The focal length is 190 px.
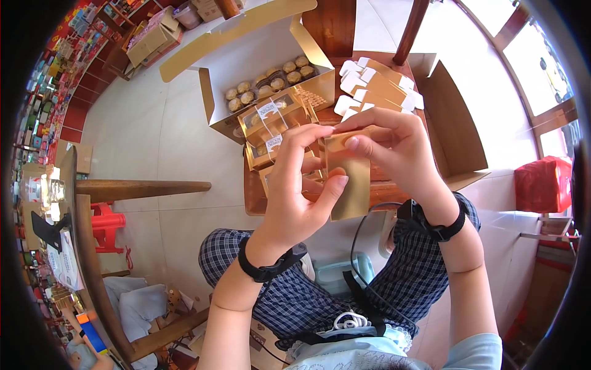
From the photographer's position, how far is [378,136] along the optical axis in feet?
0.627

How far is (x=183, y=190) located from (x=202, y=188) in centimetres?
13.6

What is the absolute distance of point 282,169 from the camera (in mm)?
168

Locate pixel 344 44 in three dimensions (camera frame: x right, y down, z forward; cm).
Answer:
(10.9, -33.6, 34.2)

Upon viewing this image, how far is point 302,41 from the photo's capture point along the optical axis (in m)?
0.253

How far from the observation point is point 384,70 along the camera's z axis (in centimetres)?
35.3

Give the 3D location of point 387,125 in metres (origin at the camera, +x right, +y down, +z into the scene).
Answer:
(0.080, -0.056, 0.149)

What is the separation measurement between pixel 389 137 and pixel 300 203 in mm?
122

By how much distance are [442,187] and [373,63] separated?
0.366 metres

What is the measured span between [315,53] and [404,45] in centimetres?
25.8

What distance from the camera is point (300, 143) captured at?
16.1cm

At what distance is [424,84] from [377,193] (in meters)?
0.758

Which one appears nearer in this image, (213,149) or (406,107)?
(406,107)

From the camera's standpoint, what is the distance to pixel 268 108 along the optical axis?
254 mm

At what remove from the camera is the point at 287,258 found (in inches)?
10.52

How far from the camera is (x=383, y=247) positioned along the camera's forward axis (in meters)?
0.670

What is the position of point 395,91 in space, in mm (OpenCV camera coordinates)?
(221, -216, 347)

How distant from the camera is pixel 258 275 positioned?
223 mm

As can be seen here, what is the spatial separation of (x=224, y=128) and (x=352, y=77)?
0.299 m
